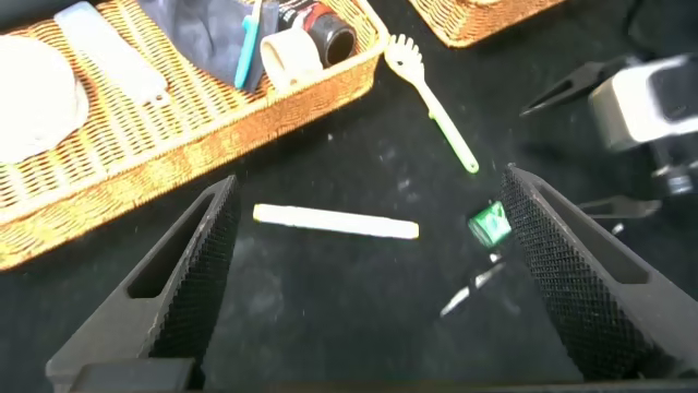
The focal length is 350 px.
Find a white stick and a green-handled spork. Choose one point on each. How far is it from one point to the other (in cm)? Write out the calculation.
White stick: pixel (301, 217), depth ≈ 32.2 cm
Green-handled spork: pixel (404, 56), depth ≈ 40.4 cm
Offset across the image ≈ 21.0 cm
Depth offset = 40.4 − 32.2 = 8.2 cm
Straight-line distance = √(offset across the image² + depth offset²) = √(21.0² + 8.2²) = 22.5 cm
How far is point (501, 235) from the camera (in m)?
0.34
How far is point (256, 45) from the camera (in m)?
0.35
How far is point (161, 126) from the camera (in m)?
0.34
